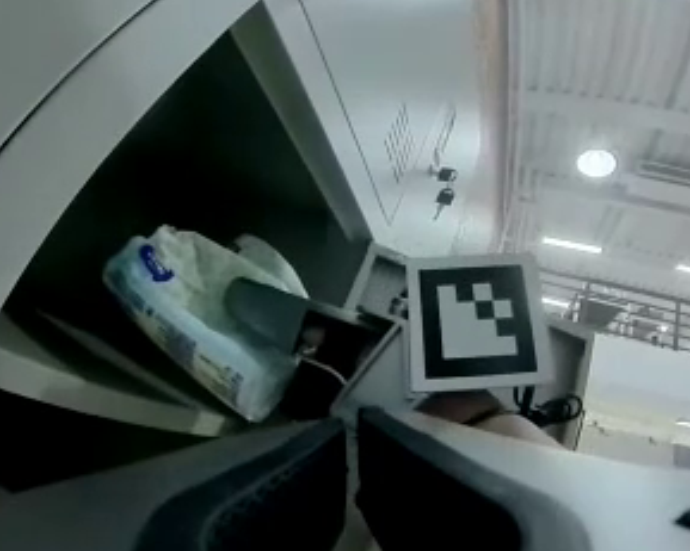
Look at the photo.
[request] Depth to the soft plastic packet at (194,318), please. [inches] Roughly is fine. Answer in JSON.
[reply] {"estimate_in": 9}
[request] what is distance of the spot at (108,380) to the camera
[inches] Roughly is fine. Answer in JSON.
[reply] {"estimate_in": 8}
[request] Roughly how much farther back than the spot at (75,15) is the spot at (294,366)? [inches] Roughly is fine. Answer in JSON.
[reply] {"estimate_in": 5}
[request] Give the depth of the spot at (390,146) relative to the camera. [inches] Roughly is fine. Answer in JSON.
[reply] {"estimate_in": 13}
